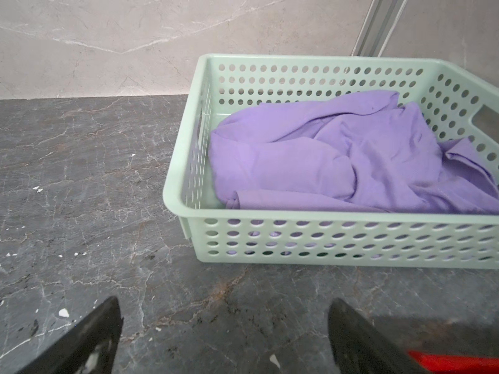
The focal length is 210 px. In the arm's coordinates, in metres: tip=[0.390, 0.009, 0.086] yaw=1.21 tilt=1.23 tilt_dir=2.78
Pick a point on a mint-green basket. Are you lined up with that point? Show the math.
Mint-green basket: pixel (344, 218)
Spot straight below the gripper: (222, 341)
Offset right in the image: about 0.069 m
Offset up in the image: about 0.043 m
Image right, in the arm's axes = (cos(yaw), sin(yaw)) = (cos(1.21), sin(1.21)) = (0.353, 0.936)
Image up, in the arm's axes = (-sin(yaw), cos(yaw)) = (-0.936, 0.353)
Move = offset right * image right + offset up * image up = 0.069 * (0.353, 0.936) + 0.043 * (-0.936, 0.353) = (-0.016, 0.080) m
New position = tip + move = (0.390, 0.009) + (-0.016, 0.080) = (0.374, 0.089) m
Length of the move = sqrt((-0.016)^2 + 0.080^2) = 0.082 m
Lined up (within 0.02 m)? 0.082 >= 0.02, so no
